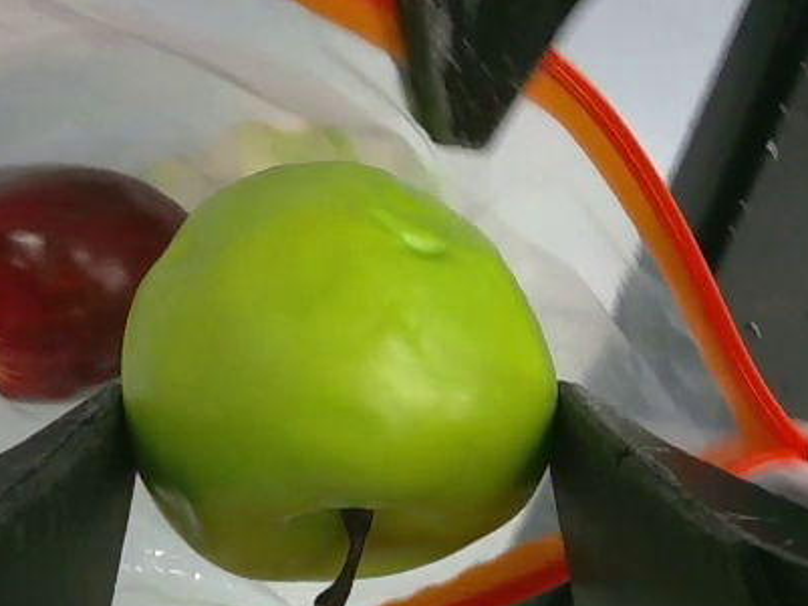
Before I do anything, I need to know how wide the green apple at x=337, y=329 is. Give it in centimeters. Around 7.1 centimeters.
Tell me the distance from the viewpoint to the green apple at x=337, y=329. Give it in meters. Around 0.114 meters.
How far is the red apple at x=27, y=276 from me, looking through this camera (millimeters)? Around 212 millimeters.
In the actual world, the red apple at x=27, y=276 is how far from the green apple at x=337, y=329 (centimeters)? Around 13.1 centimeters.
